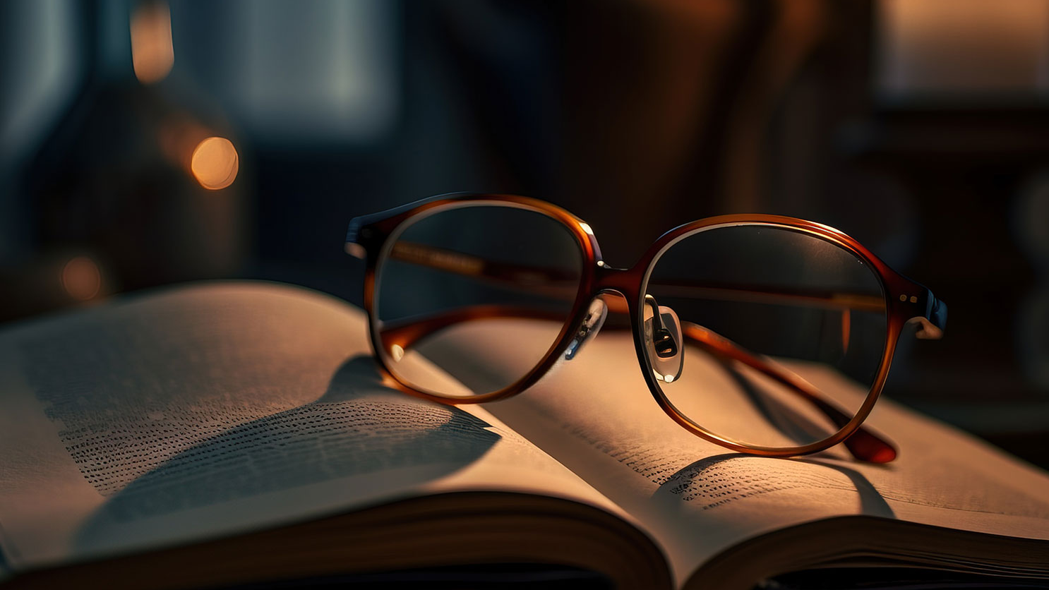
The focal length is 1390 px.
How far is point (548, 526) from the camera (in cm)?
23.2
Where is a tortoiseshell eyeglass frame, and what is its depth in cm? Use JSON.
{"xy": [632, 298], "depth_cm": 30.7}
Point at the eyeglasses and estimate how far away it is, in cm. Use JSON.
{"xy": [673, 307], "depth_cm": 31.3}
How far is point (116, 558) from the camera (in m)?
0.215
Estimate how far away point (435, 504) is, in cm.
22.8
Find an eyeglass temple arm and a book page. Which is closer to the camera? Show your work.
Eyeglass temple arm: at (692, 332), depth ≈ 33.5 cm
Book page: at (211, 423), depth ≈ 26.8 cm
Comparison: 26.8 < 33.5
Closer to the camera: book page
